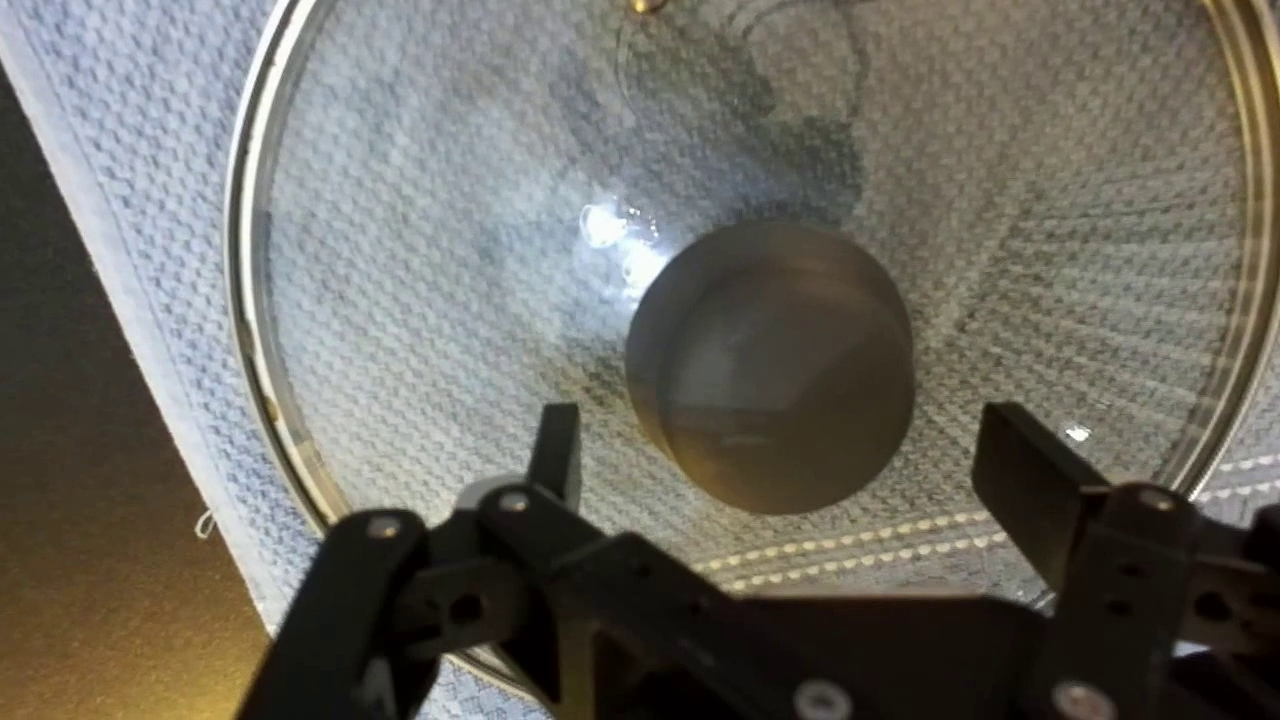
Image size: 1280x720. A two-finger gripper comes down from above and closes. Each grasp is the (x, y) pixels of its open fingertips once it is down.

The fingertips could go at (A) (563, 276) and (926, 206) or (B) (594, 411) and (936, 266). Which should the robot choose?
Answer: B

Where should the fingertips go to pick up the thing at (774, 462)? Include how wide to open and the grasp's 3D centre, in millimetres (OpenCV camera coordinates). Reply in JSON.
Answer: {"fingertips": [[597, 415], [933, 256]], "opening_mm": 84, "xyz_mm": [26, -5, 168]}

